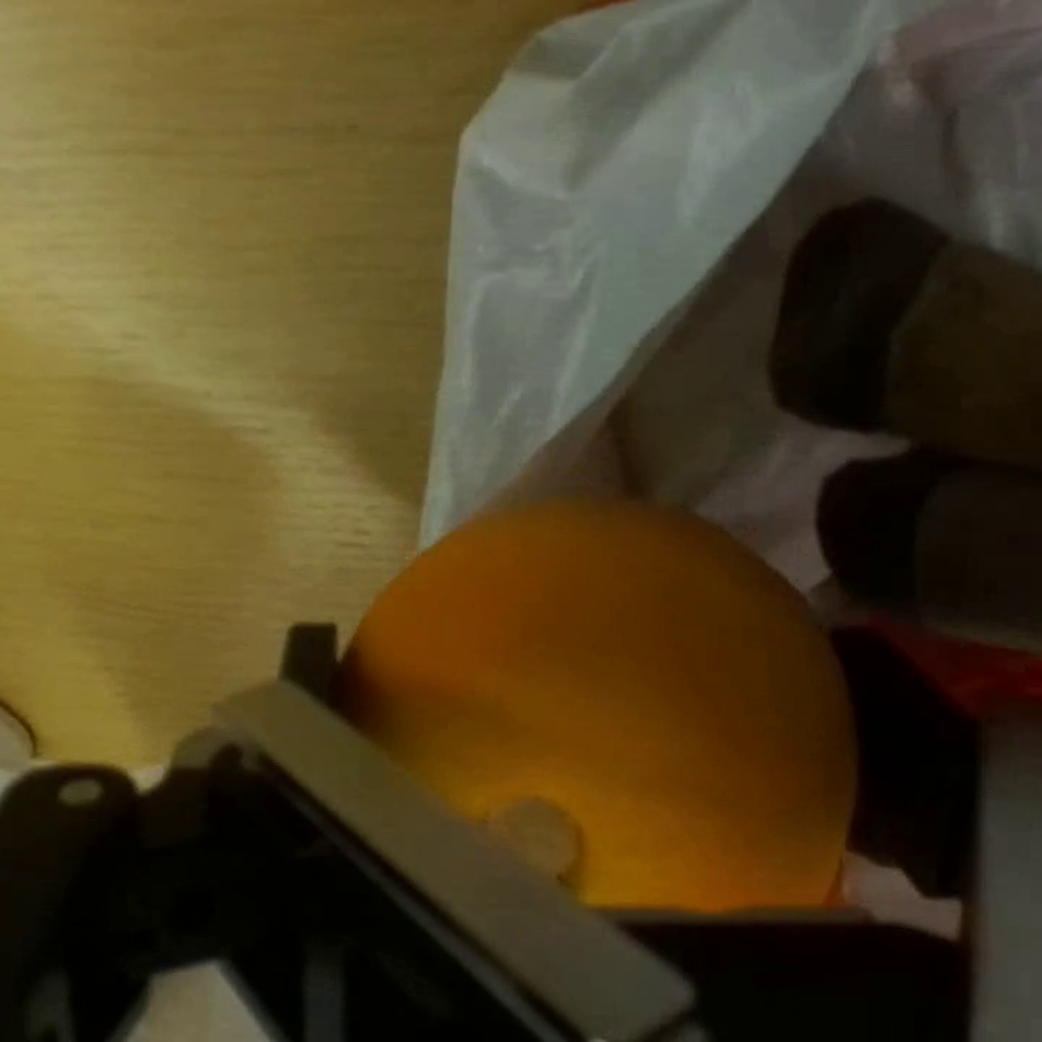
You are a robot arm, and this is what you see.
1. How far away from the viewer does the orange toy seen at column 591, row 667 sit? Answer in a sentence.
The distance between the lens and the orange toy seen at column 591, row 667 is 12.7 centimetres.
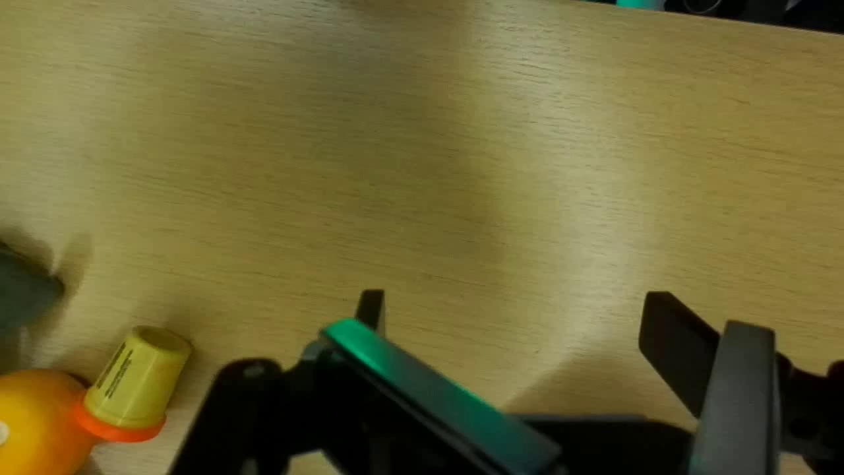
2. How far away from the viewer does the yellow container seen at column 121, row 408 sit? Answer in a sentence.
The distance between the lens and the yellow container seen at column 121, row 408 is 27.8 centimetres.
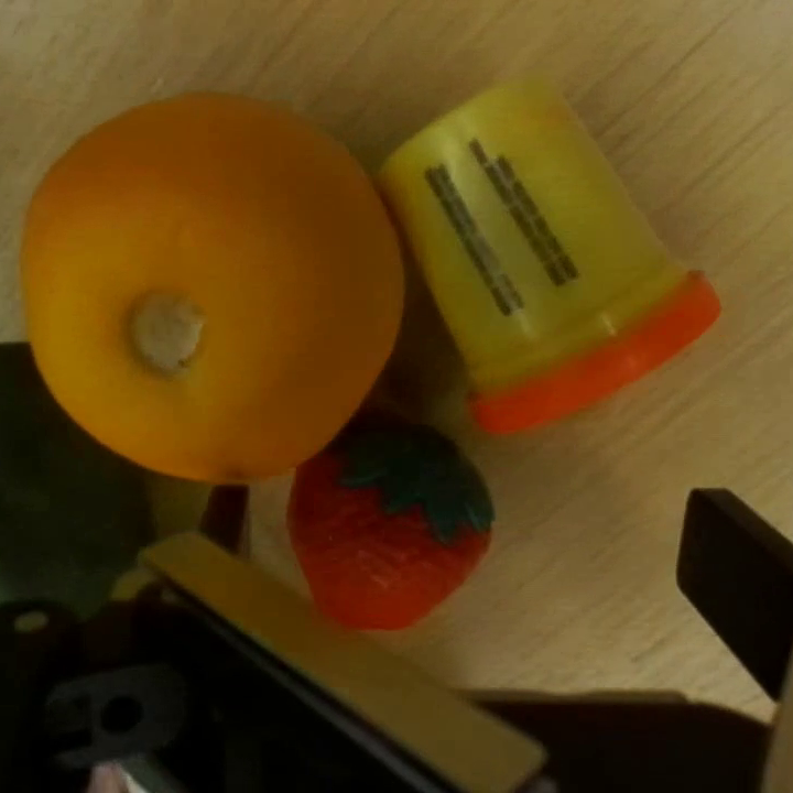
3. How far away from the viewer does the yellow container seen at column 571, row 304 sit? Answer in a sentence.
The distance between the lens and the yellow container seen at column 571, row 304 is 13.5 centimetres.
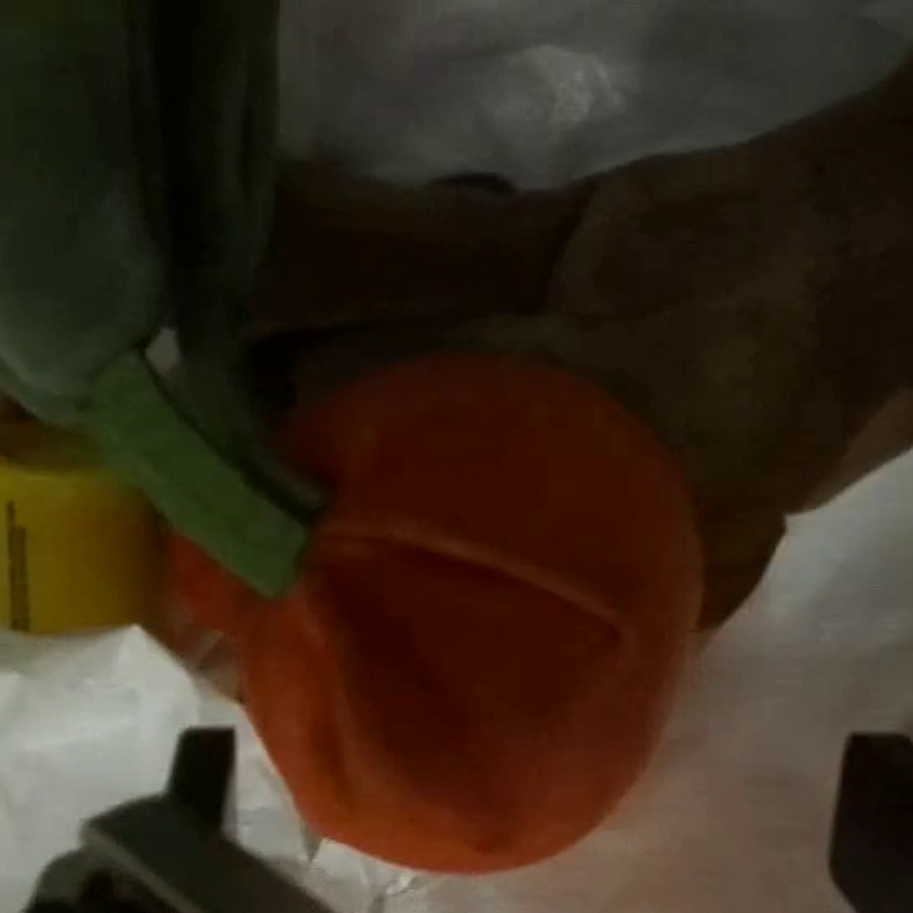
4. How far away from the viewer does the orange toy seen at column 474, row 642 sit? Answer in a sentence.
The distance between the lens and the orange toy seen at column 474, row 642 is 18.0 centimetres.
